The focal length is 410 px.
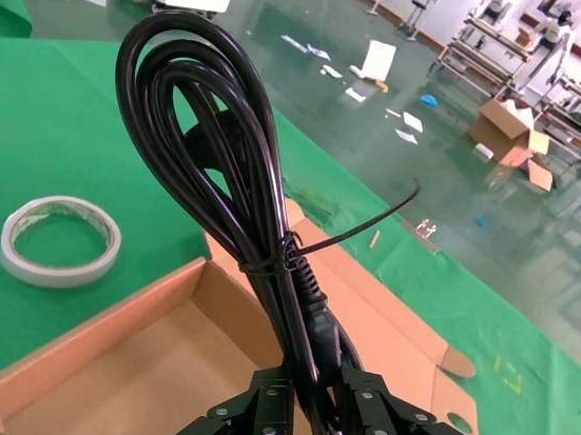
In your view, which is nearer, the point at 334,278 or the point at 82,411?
the point at 82,411

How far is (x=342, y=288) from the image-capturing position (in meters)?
0.479

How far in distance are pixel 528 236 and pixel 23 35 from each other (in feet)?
11.142

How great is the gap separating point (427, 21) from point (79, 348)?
7.672 meters

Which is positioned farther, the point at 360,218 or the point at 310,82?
the point at 310,82

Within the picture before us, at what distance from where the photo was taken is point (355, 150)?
280.1 cm

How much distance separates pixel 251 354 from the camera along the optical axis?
36.3 cm

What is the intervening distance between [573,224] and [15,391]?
183.30 inches

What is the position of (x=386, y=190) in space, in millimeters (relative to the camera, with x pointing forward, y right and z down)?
(2610, 607, -174)

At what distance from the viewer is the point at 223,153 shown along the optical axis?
0.391ft

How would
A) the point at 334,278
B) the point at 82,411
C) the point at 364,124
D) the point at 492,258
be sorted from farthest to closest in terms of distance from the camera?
the point at 364,124 > the point at 492,258 > the point at 334,278 > the point at 82,411

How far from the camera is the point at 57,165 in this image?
1.393 feet

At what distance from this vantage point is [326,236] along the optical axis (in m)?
0.544

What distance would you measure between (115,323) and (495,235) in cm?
306.2

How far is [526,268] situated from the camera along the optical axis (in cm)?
280.0

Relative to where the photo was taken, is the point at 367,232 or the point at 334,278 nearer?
the point at 334,278

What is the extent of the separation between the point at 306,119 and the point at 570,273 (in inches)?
90.91

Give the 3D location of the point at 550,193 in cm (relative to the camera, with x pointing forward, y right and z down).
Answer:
(422.5, 270.0, -25.2)

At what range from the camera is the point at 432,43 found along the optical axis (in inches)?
270.18

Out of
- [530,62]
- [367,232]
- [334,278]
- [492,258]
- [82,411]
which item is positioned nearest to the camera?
[82,411]

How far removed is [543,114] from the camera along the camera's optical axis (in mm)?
5621

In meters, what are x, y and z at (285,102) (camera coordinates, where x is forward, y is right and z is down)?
(2.838, -0.036, -0.792)

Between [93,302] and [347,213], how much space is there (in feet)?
1.241
